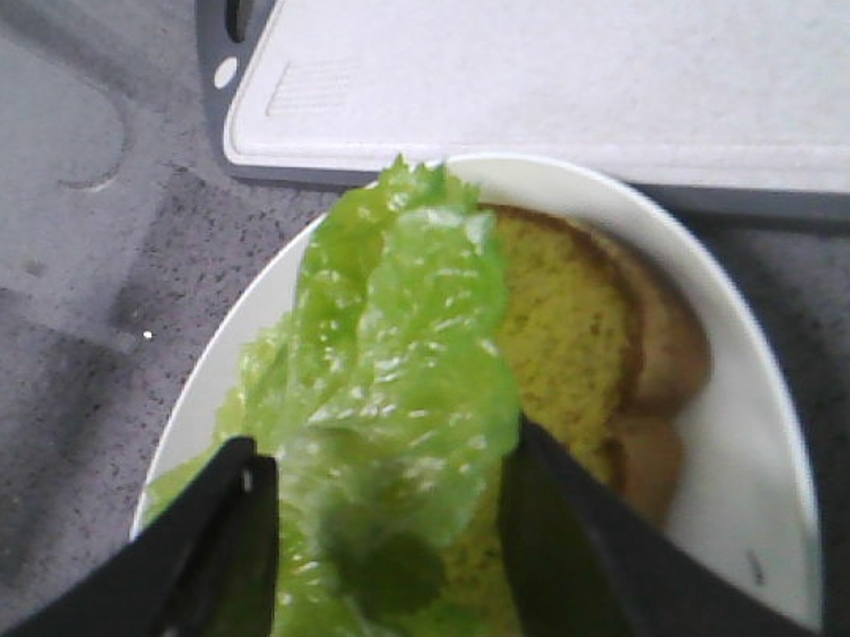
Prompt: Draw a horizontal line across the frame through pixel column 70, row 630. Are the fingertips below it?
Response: No.

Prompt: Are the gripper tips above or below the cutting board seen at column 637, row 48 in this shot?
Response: The gripper tips appear below the cutting board seen at column 637, row 48 in the shot.

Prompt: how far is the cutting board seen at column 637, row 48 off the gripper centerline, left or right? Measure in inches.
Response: About 2.4 in to the right.

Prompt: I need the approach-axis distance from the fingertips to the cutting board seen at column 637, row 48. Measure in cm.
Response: 10.0 cm from the fingertips.

